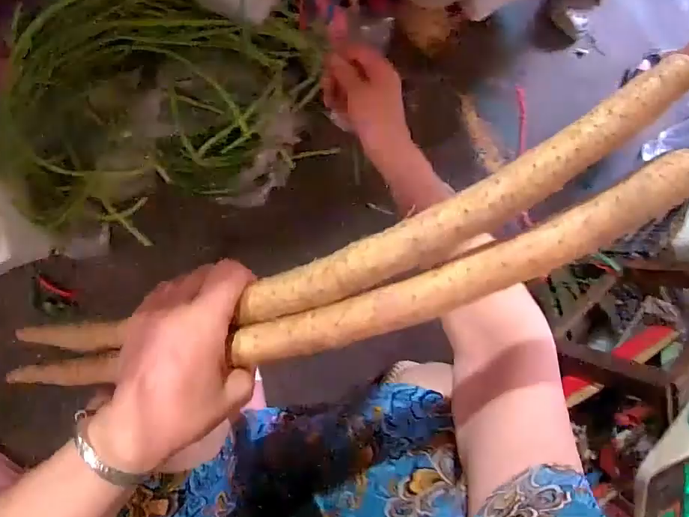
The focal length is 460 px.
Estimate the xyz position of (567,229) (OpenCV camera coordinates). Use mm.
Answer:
(117, -10, 218)

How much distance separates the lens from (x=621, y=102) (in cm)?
19.0

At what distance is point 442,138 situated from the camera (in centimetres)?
87.9

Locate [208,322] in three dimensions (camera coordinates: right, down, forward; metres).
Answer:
(-0.074, 0.037, 0.247)

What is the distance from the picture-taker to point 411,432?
1.265 feet

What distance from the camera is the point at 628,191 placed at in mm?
208

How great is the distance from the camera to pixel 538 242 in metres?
0.221

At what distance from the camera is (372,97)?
1.489ft

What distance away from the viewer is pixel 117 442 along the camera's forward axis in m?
0.235

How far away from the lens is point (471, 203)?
21.9 cm

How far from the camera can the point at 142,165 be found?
2.038 ft
